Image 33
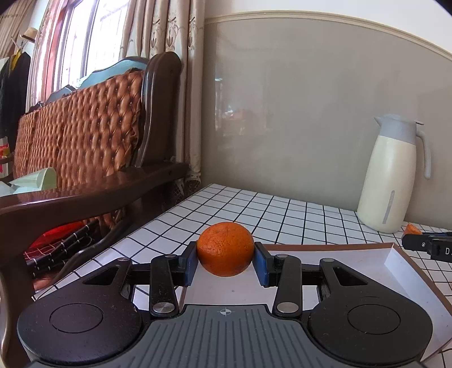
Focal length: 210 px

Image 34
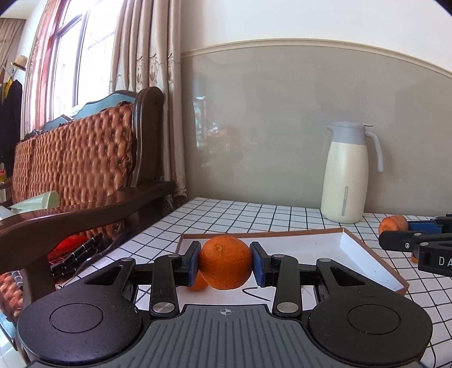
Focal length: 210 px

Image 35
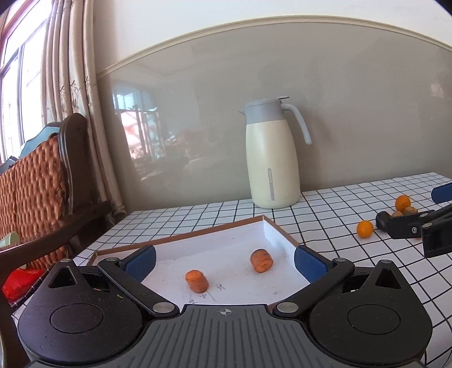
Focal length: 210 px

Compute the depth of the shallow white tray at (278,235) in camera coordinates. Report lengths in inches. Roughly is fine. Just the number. 13
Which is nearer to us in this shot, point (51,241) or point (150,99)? point (51,241)
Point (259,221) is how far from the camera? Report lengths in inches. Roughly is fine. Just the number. 15
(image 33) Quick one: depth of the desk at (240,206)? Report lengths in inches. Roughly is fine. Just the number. 20
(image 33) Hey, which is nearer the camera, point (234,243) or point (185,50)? point (234,243)
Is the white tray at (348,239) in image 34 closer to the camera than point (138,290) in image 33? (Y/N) N
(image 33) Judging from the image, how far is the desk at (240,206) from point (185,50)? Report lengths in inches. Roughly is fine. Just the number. 20
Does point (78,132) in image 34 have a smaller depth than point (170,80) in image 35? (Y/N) N
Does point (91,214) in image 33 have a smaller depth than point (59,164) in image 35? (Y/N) Y
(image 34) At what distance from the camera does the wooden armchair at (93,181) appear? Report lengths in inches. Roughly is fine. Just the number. 26
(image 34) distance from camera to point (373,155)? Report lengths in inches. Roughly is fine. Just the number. 22
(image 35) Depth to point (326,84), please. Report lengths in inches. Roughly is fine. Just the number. 21
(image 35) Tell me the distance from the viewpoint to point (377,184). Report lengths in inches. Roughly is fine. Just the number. 21
